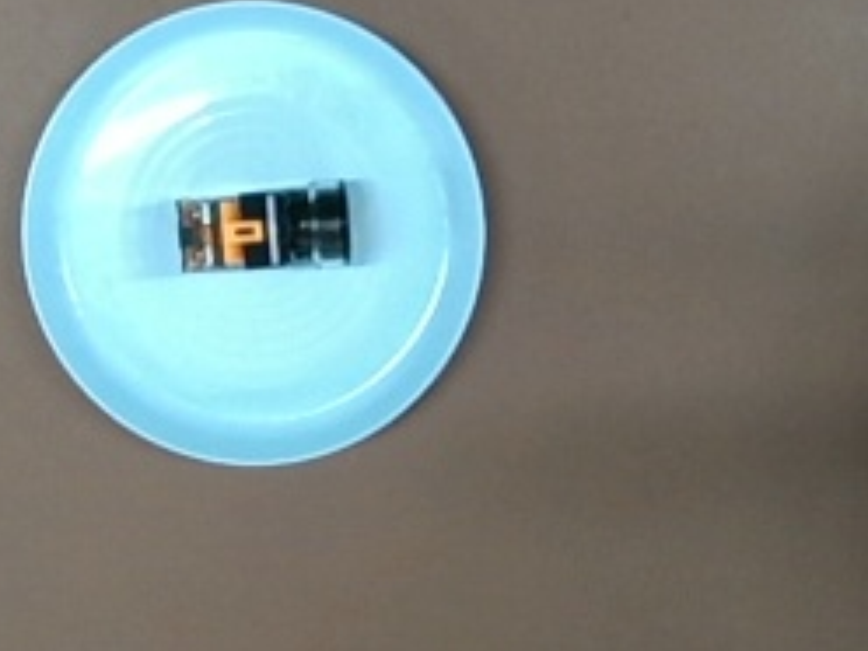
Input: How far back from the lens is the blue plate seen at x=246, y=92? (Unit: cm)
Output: Approximately 54.4 cm.
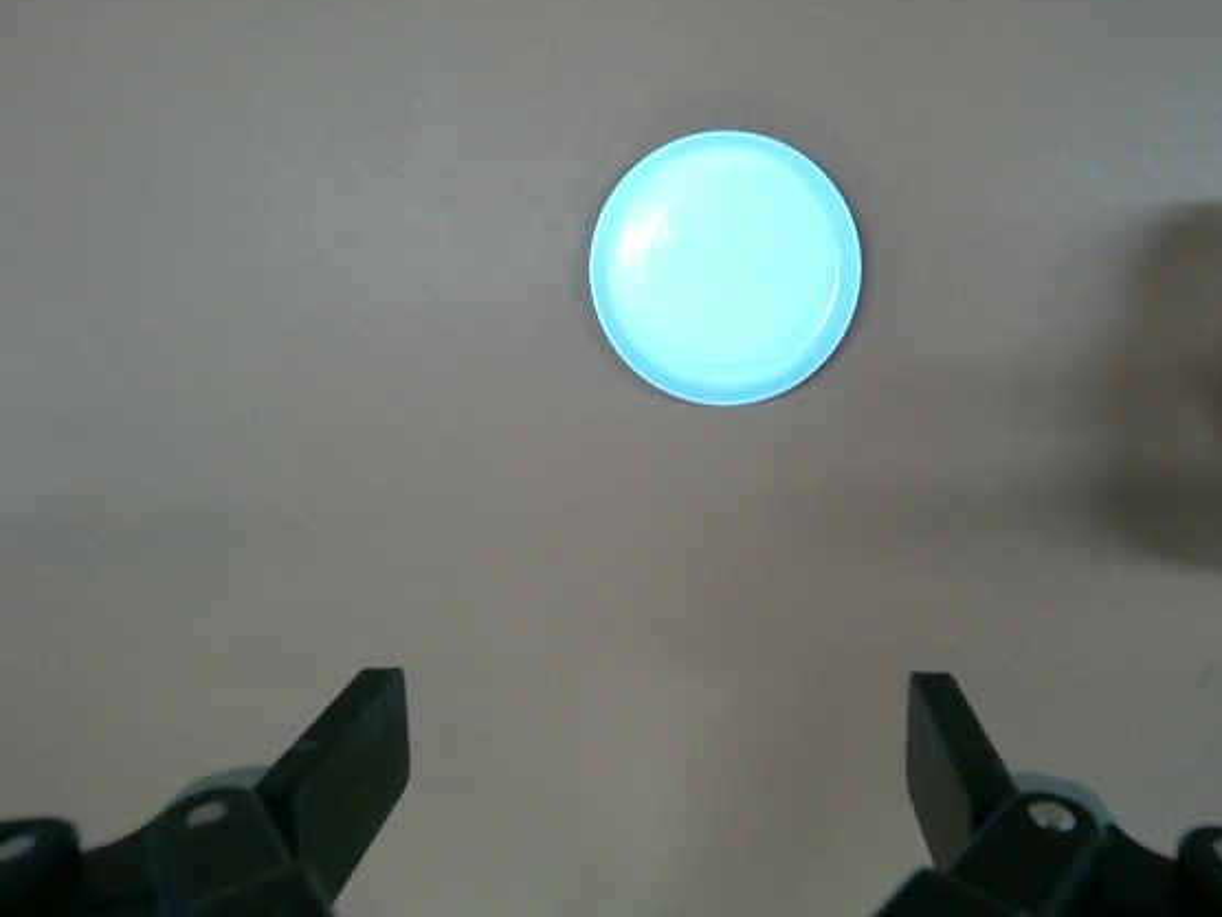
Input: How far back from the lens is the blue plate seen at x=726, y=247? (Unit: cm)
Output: Approximately 58.9 cm.
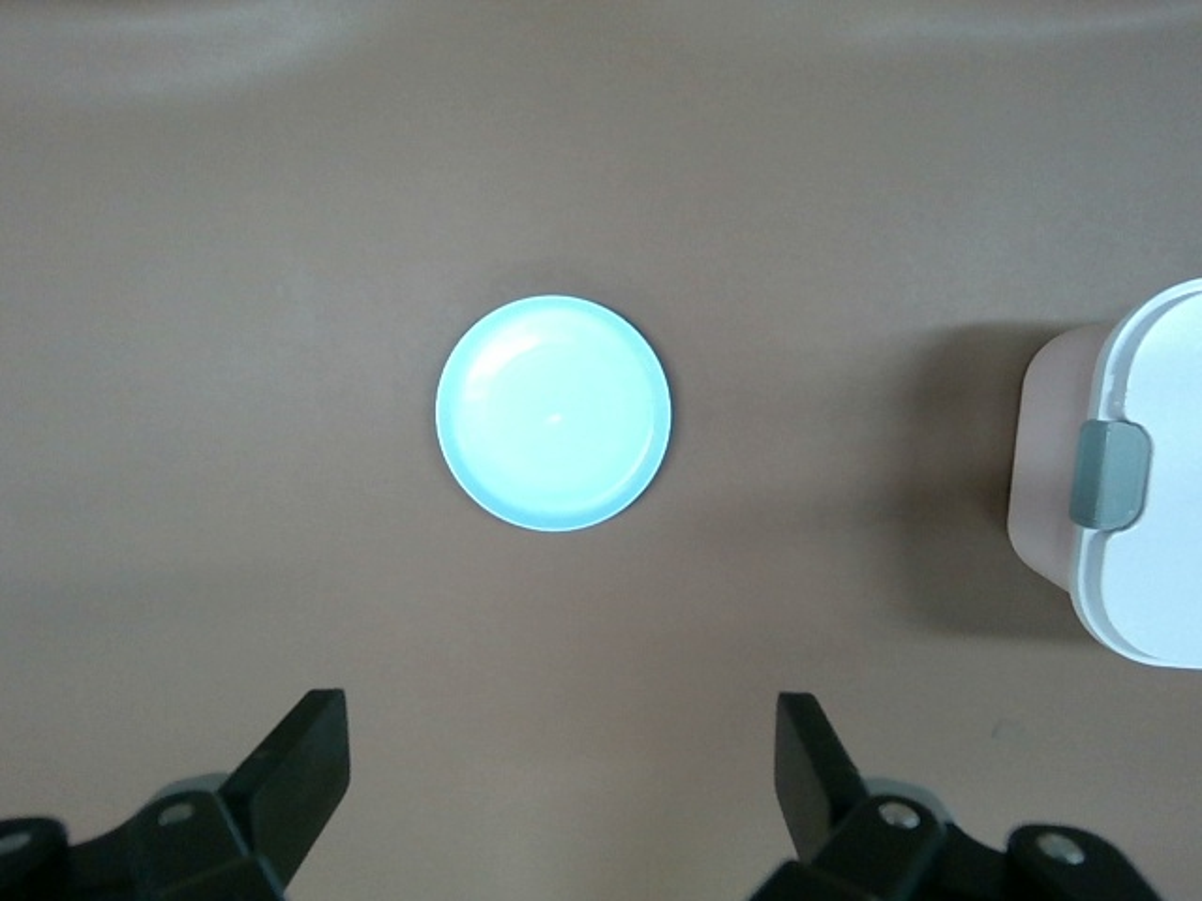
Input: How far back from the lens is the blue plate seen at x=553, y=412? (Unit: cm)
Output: Approximately 58.2 cm.
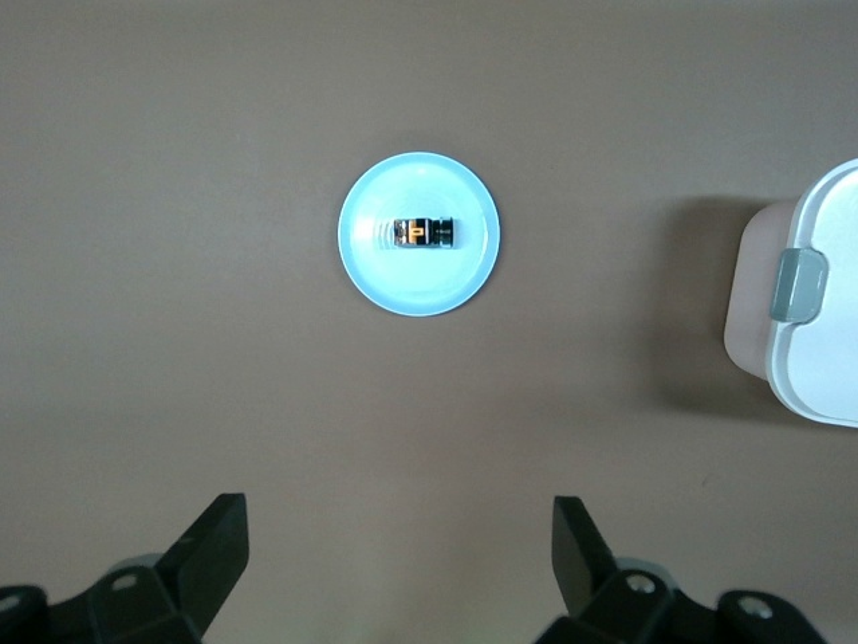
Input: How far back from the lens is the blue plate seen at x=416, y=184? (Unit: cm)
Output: Approximately 59.8 cm.
